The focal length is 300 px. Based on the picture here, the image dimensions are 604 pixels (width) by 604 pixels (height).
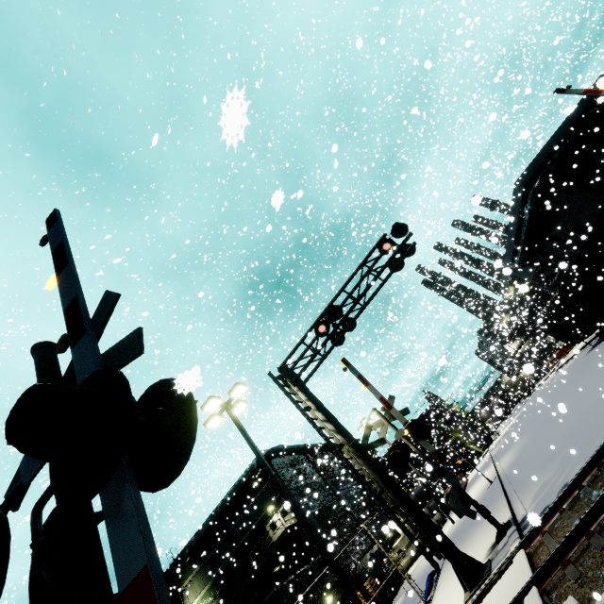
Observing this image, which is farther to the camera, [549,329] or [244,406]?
[549,329]

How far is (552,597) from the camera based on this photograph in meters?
4.92

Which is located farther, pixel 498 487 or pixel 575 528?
pixel 498 487

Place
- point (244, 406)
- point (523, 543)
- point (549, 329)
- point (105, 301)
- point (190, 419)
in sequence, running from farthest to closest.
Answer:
point (549, 329) → point (244, 406) → point (523, 543) → point (105, 301) → point (190, 419)

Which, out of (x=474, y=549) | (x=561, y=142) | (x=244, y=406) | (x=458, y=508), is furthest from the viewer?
(x=561, y=142)

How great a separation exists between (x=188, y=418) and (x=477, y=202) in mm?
5129

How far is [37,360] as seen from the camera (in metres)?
2.83

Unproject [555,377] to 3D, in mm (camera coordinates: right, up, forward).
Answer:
(32855, -9850, 39156)

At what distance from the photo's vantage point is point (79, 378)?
2475mm

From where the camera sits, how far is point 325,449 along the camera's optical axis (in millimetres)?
37719

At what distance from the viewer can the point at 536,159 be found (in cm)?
2428

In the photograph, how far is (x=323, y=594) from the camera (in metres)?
20.4

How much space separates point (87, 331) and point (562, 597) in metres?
7.72

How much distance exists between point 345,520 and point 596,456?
29585 mm

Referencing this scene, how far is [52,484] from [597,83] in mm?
10380

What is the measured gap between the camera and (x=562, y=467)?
9844mm

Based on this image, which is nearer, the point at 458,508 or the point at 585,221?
the point at 458,508

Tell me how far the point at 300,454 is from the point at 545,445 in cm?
2401

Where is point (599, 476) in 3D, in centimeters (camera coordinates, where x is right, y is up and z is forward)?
(657, -384, 666)

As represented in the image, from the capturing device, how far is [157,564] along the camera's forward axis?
157cm

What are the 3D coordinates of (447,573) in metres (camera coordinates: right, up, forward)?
(5.72, -10.64, 11.84)

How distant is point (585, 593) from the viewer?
14.6ft

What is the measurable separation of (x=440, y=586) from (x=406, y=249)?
13140mm
